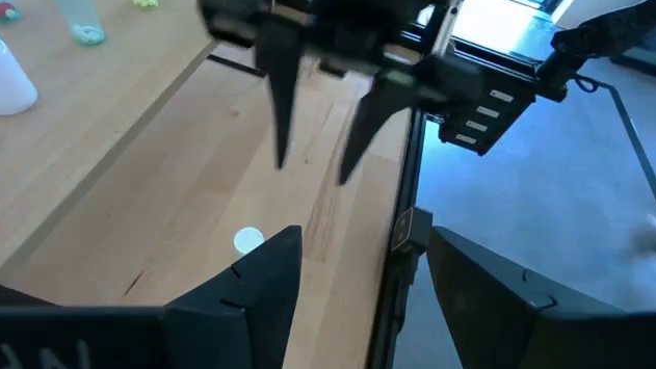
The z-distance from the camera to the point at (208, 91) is 481 mm.
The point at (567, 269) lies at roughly 1424 mm from the camera.
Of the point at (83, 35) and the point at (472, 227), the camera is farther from the point at (472, 227).
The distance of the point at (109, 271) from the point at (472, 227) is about 1416 mm.
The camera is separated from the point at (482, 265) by 75 mm.
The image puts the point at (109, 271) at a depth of 321 mm.
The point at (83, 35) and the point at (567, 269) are 1757 mm apart.
